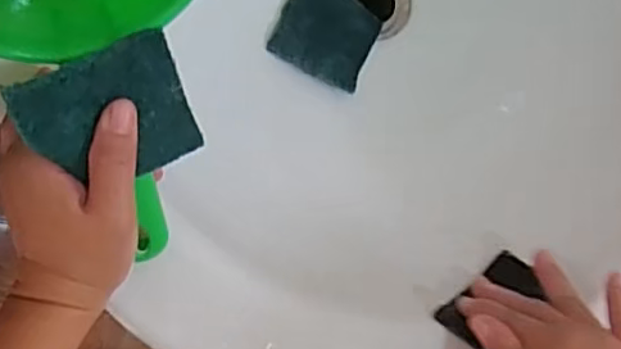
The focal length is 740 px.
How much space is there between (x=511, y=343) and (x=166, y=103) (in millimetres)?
219

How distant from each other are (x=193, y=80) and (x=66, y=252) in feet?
0.66

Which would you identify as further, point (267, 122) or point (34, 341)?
point (267, 122)

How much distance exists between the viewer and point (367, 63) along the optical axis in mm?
584

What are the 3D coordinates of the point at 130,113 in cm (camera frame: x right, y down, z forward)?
(-8.3, -2.8, 33.4)

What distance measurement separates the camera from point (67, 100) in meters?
0.31

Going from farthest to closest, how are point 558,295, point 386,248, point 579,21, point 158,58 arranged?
point 579,21
point 386,248
point 558,295
point 158,58

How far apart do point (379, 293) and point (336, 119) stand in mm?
142

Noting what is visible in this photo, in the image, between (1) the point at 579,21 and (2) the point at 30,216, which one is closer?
(2) the point at 30,216

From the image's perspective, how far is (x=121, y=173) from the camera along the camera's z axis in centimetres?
33.6

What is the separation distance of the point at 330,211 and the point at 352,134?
6.8 centimetres

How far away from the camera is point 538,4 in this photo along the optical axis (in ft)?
1.87

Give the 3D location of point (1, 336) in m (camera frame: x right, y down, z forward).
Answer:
(-0.143, 0.075, 0.340)

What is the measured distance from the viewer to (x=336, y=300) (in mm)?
470

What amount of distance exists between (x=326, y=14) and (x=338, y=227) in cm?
16.3

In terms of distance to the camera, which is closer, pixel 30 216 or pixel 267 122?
pixel 30 216

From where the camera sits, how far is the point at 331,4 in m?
0.56

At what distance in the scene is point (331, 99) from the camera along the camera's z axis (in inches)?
21.91

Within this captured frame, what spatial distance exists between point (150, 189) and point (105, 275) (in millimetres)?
50

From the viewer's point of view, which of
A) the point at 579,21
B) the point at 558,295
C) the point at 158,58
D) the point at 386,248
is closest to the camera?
the point at 158,58

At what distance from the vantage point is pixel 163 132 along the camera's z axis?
0.35 m

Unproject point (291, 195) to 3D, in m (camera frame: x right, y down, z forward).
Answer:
(-0.014, 0.014, 0.516)

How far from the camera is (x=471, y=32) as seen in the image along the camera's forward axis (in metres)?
0.59
